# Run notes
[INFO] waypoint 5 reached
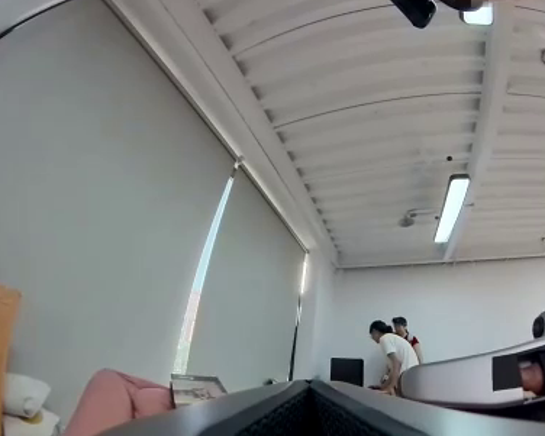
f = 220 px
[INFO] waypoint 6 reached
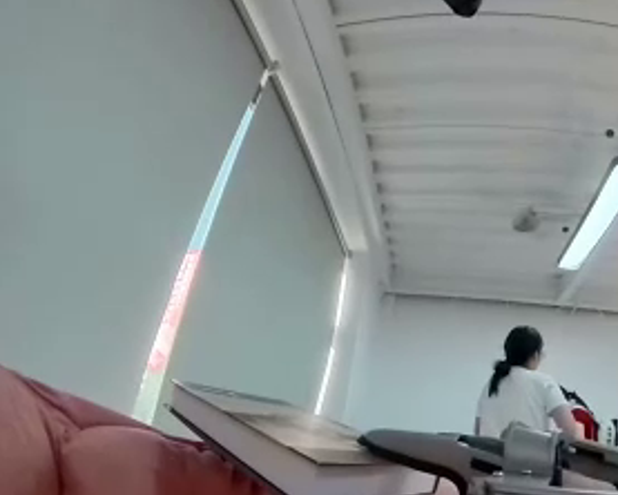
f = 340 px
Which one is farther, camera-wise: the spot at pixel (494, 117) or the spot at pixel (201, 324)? The spot at pixel (494, 117)
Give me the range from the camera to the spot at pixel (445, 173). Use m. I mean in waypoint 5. 1.99 meters
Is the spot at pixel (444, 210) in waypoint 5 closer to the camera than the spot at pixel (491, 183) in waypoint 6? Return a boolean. True
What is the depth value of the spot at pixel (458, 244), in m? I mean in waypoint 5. 2.77 meters
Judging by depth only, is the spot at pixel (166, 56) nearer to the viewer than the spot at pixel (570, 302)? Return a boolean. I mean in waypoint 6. True
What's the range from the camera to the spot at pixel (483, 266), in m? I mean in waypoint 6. 3.29 meters
